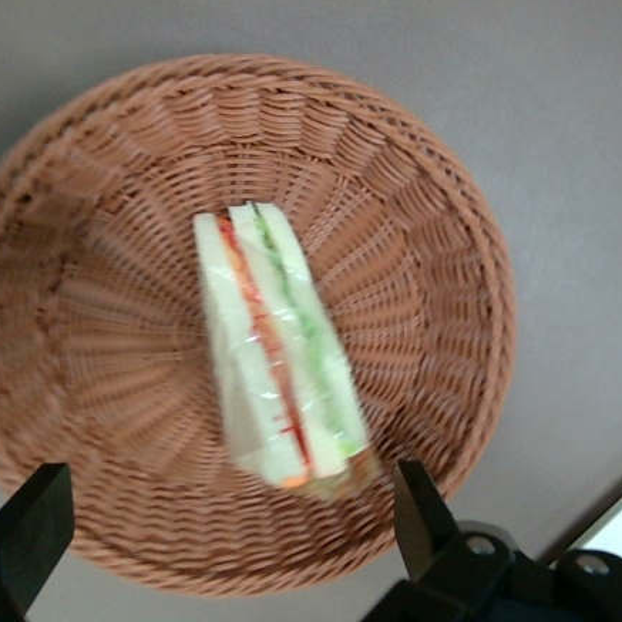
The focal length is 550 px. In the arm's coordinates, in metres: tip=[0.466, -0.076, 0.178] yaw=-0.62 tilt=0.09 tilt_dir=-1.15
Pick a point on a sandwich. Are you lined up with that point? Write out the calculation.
Sandwich: pixel (275, 349)
Where the gripper would land: (259, 370)
Gap right in the picture ≈ 0.008 m
Gap up in the picture ≈ 0.007 m
Picture right, in the arm's axes = (cos(yaw), sin(yaw)) = (cos(-0.62), sin(-0.62)) = (0.814, -0.581)
Picture up, in the arm's axes = (-sin(yaw), cos(yaw)) = (0.581, 0.814)
Move = gap right · picture right + gap up · picture up = 0.008 · (0.814, -0.581) + 0.007 · (0.581, 0.814) = (0.011, 0.001) m
New position = tip + move = (0.466, -0.076) + (0.011, 0.001) = (0.477, -0.075) m
Distance to move = √(0.011² + 0.001²) = 0.011 m
Lined up (within 0.02 m)? 0.011 < 0.02, so yes
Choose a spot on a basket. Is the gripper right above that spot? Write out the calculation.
Basket: pixel (71, 325)
Where the gripper would land: (259, 370)
Gap right in the picture ≈ -0.105 m
Gap up in the picture ≈ 0.000 m
Picture right, in the arm's axes = (cos(yaw), sin(yaw)) = (cos(-0.62), sin(-0.62)) = (0.814, -0.581)
Picture up, in the arm's axes = (-sin(yaw), cos(yaw)) = (0.581, 0.814)
Move = gap right · picture right + gap up · picture up = -0.105 · (0.814, -0.581) + 0.000 · (0.581, 0.814) = (-0.085, 0.061) m
New position = tip + move = (0.466, -0.076) + (-0.085, 0.061) = (0.381, -0.015) m
Distance to move = √((-0.085)² + 0.061²) = 0.105 m
Lined up (within 0.02 m)? 0.105 ≥ 0.02, so no
